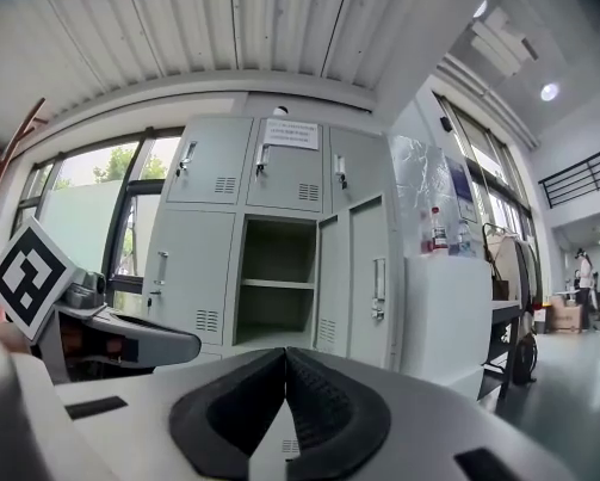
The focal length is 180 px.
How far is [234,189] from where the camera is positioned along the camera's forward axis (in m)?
0.586

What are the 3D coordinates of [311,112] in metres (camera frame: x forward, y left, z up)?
(1.356, -0.112, 1.064)

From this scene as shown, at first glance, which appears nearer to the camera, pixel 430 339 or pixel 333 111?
pixel 430 339

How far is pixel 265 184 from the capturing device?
61.0cm

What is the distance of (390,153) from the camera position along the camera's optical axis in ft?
2.498

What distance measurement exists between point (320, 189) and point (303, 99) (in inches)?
50.92

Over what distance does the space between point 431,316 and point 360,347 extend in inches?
13.85

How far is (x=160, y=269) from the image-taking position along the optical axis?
1.555 feet

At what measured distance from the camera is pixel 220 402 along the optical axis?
44mm

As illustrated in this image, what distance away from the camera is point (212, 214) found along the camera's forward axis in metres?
0.551

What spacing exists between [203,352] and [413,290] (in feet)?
2.464

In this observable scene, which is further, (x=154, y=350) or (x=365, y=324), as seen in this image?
(x=365, y=324)

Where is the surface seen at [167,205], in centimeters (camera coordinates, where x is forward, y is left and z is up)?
(53.1, 45.5, 13.0)

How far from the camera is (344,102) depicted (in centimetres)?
140.3

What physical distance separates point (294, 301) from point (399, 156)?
36.09 inches

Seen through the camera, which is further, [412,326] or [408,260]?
[408,260]

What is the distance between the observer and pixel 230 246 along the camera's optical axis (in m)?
0.535

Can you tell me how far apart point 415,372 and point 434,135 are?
2.267 m

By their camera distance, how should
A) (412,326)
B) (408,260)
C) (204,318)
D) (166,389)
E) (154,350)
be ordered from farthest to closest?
(408,260) → (412,326) → (204,318) → (154,350) → (166,389)

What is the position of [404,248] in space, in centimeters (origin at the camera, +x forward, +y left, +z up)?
(71.4, -44.6, -2.9)

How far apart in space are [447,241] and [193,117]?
1225 mm

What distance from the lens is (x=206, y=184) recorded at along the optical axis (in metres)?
0.575

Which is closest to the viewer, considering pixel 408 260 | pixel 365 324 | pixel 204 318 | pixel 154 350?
pixel 154 350
